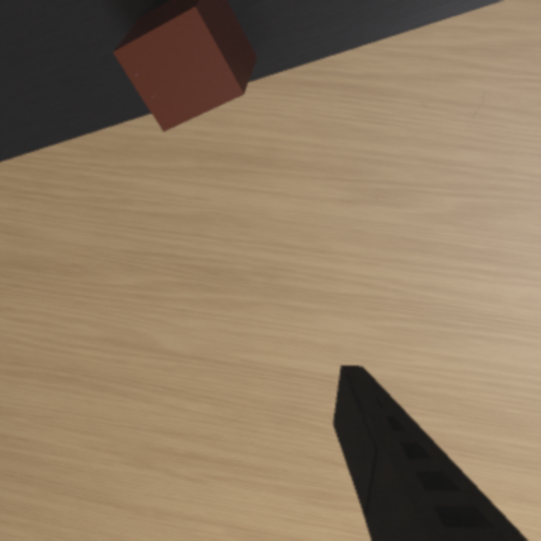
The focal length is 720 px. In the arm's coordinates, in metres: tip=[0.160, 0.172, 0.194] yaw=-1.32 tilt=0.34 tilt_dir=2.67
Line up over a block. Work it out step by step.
Block: at (187, 59)
Where the gripper would land: (255, 95)
Error right in the image: about -0.020 m
Error up in the image: about 0.026 m
Image right, in the arm's axes = (cos(yaw), sin(yaw)) = (cos(-1.32), sin(-1.32)) = (0.248, -0.969)
Image up, in the arm's axes = (-sin(yaw), cos(yaw)) = (0.969, 0.248)
Move = error right * image right + error up * image up = -0.020 * (0.248, -0.969) + 0.026 * (0.969, 0.248) = (0.020, 0.026) m
New position = tip + move = (0.160, 0.172) + (0.020, 0.026) = (0.180, 0.198) m
Length of the move = sqrt(0.020^2 + 0.026^2) = 0.033 m
Lined up before moving (within 0.02 m)? 0.033 >= 0.02, so no
